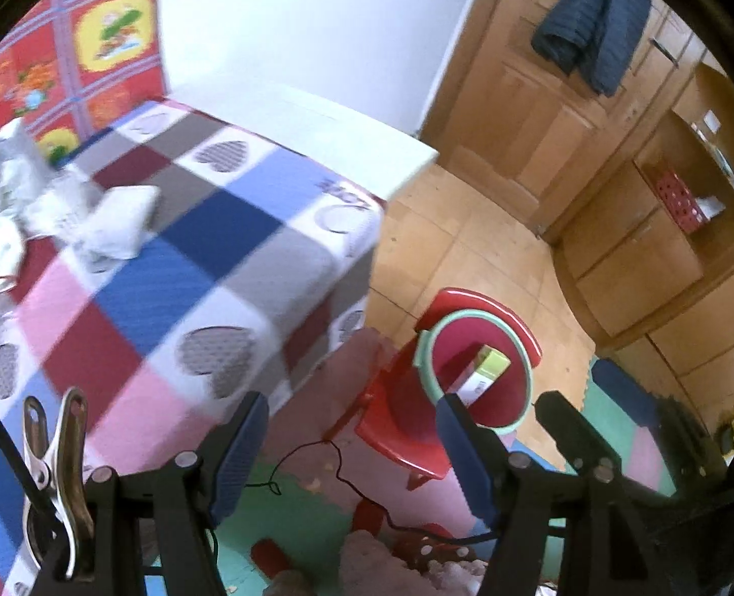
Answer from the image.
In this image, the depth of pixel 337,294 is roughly 29 cm.
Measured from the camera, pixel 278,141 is 29 cm away.
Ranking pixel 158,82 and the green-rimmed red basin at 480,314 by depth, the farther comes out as the green-rimmed red basin at 480,314.
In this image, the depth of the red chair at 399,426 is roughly 66 cm.
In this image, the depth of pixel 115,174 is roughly 23 cm.
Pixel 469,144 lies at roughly 145 cm from the camera.
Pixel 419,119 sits 150 cm from the camera.
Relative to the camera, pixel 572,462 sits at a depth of 9 cm.
